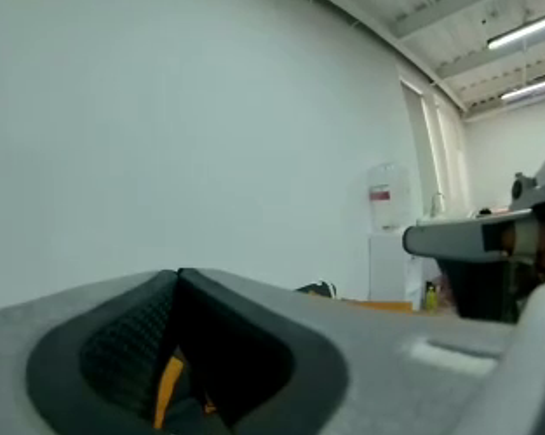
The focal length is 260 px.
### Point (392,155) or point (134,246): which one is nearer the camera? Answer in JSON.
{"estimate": "point (134,246)"}

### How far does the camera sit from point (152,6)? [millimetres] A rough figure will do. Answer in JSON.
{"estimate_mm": 890}

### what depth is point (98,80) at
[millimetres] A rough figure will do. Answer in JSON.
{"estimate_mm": 756}

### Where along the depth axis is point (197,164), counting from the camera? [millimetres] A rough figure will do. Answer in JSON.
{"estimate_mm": 1081}

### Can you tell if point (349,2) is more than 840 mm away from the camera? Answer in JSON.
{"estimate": true}

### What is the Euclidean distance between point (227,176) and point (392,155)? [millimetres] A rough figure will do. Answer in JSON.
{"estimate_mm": 1876}

